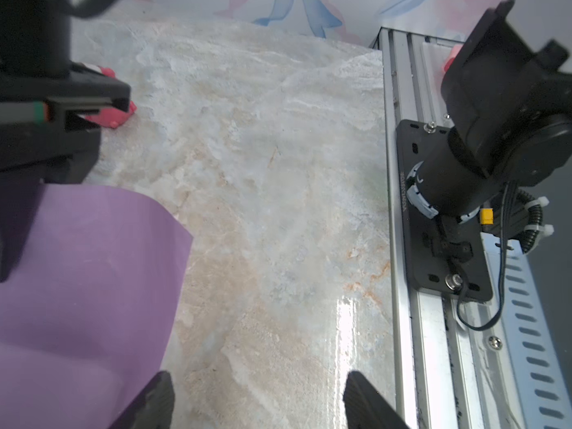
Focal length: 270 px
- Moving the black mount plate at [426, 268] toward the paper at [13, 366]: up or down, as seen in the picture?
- down
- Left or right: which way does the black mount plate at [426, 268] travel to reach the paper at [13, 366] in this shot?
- left
